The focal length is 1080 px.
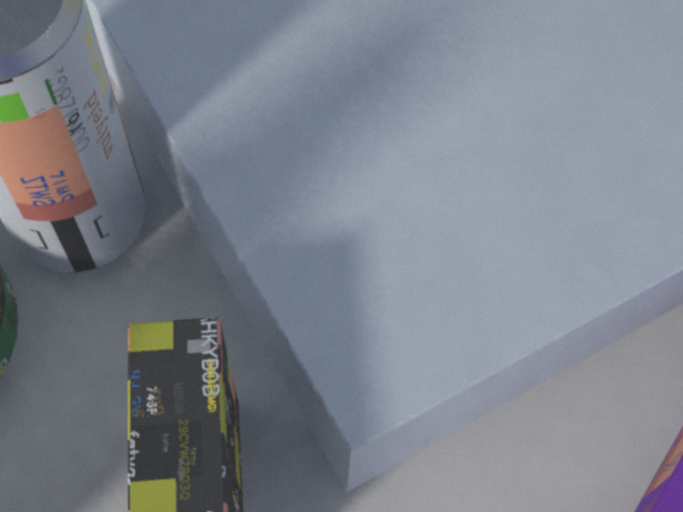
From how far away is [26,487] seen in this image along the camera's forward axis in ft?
1.237

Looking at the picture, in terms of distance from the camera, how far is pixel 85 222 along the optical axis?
376 millimetres

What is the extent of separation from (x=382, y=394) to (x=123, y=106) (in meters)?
0.182

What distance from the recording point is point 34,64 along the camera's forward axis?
29.6cm

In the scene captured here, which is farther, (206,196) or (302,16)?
(302,16)

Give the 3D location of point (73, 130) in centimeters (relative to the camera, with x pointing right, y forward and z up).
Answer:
(-8.2, 33.1, 3.9)

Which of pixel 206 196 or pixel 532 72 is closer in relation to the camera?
pixel 206 196

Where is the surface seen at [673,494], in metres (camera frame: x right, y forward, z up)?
(0.105, 0.342, -0.075)

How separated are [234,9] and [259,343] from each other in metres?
0.124

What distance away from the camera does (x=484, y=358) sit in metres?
0.344

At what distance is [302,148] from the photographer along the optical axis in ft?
1.233

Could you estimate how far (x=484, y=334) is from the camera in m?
0.347

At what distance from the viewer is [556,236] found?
1.190 ft

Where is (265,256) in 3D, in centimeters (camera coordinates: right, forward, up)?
(-2.5, 35.8, 0.0)

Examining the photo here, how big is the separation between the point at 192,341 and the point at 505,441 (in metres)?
0.133

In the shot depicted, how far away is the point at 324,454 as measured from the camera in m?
0.384

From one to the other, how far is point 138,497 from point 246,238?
0.101 meters

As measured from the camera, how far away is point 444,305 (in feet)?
1.152

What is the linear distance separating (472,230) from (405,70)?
6.8 cm

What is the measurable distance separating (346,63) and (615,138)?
0.099 meters
